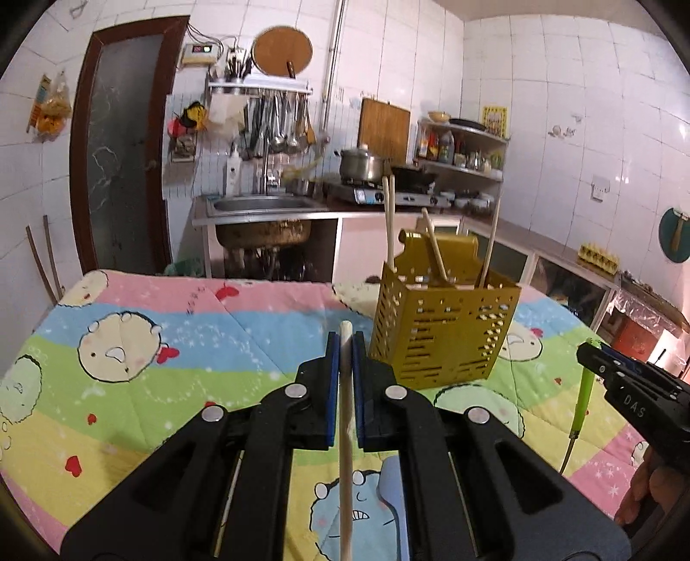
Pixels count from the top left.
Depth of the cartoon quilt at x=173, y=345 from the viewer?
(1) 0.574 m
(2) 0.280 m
2
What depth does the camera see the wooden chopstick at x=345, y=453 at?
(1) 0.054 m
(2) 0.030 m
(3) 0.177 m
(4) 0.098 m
4
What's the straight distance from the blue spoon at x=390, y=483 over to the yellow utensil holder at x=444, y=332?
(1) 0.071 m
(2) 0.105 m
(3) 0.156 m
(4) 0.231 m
3
